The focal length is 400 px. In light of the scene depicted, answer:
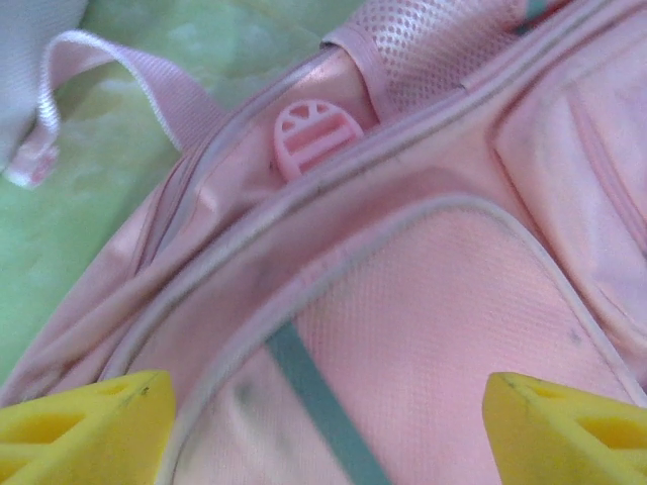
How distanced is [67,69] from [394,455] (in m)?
0.167

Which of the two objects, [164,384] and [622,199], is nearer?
[164,384]

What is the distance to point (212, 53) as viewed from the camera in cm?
16.2

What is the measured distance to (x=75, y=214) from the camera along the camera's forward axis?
14.2 cm

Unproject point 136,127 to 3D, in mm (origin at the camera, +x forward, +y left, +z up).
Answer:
(151, 71, 44)

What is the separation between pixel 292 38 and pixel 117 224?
0.348 ft

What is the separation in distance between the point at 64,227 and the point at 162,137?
48 mm

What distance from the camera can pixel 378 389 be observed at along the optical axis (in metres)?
0.113

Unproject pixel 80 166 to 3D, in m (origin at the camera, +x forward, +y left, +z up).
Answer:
(0.144, 0.089, 0.028)

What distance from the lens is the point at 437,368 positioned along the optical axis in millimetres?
119

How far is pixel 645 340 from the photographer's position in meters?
0.139

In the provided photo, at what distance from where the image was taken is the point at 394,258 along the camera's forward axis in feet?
0.390

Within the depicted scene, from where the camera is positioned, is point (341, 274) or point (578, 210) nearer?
point (341, 274)

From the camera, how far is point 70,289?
13.9 centimetres

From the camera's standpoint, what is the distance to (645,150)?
0.146 m

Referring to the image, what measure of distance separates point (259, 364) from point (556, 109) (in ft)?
0.424

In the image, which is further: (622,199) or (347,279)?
(622,199)
